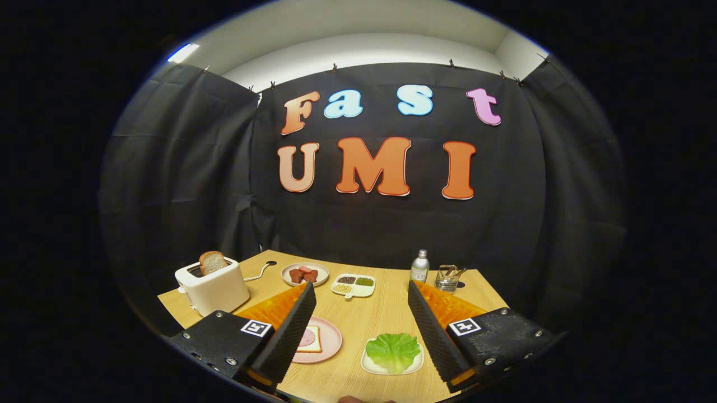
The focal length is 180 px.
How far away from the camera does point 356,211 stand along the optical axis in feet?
3.08

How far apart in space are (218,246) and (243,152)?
0.81 meters

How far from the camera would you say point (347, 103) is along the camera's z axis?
92.3 cm

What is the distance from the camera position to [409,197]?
2.809 feet

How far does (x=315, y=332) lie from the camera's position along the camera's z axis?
0.35 metres

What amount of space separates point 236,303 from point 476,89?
1.64 m

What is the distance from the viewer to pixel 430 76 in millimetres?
794

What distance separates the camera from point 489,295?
0.46 meters

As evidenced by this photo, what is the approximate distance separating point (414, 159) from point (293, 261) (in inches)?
32.81

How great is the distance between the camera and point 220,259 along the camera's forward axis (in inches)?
15.69

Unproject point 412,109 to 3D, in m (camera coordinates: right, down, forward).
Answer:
(0.262, -0.612, 0.827)

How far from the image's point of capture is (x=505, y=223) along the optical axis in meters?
0.73

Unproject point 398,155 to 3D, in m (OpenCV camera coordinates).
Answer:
(0.169, -0.294, 0.848)

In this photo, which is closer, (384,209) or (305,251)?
(384,209)

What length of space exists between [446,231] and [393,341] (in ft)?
2.09

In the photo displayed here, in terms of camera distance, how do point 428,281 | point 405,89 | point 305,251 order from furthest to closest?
point 305,251 → point 405,89 → point 428,281

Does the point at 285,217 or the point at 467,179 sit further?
the point at 285,217

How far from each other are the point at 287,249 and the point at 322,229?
0.37m

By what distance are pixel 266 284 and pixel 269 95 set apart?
1.61 meters

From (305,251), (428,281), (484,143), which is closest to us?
(428,281)

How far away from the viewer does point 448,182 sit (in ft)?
2.63

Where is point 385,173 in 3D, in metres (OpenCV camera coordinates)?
(0.104, -0.194, 0.873)

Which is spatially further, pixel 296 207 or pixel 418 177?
pixel 296 207
